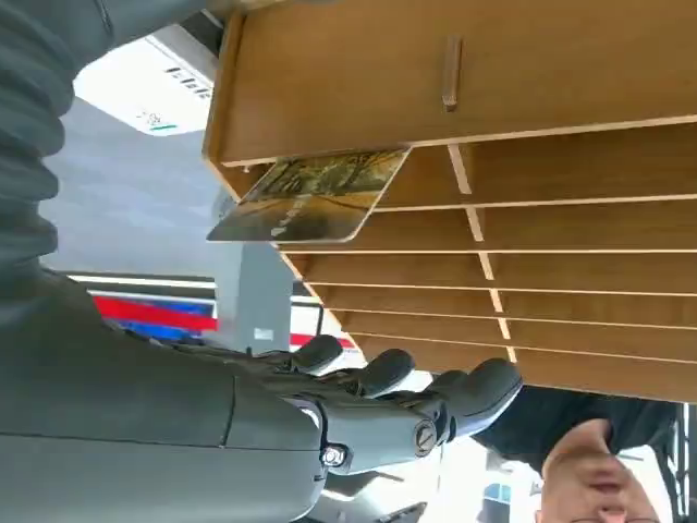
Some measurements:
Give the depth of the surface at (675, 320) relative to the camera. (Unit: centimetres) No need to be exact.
I'd estimate 18 centimetres.
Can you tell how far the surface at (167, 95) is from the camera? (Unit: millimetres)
Roughly 219 millimetres.
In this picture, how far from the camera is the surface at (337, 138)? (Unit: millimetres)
It's roughly 162 millimetres from the lens.
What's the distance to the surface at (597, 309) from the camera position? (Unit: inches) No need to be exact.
I'd say 8 inches.
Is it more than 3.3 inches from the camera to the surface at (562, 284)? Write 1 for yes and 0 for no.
1
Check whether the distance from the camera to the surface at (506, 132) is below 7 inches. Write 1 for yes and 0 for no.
1
